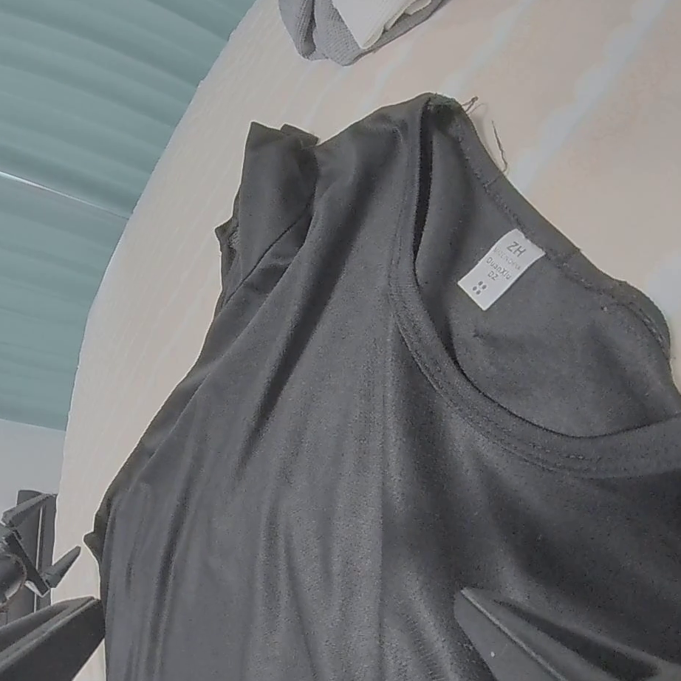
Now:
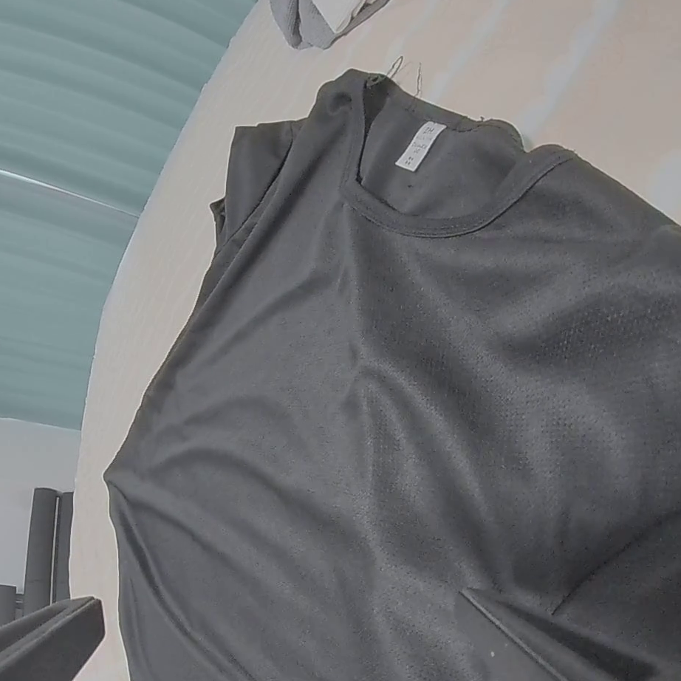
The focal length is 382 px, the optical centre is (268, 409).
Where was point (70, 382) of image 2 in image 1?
[57, 383]
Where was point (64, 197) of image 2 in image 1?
[52, 195]
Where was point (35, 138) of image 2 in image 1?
[22, 132]
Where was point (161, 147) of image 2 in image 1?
[156, 145]
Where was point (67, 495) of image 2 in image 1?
[51, 497]
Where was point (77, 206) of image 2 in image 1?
[65, 205]
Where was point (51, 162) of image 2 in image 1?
[39, 158]
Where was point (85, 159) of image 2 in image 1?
[75, 156]
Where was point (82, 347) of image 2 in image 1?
[69, 349]
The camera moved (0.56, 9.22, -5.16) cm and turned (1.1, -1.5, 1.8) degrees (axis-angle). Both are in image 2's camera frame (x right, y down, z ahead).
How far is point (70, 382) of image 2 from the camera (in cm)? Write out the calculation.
Same point in image 1: (57, 383)
Lens distortion: too large to triangulate
Depth by eye: about 219.4 cm
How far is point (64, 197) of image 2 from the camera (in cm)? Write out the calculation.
Same point in image 1: (52, 195)
Lens distortion: too large to triangulate
Depth by eye: about 137.2 cm
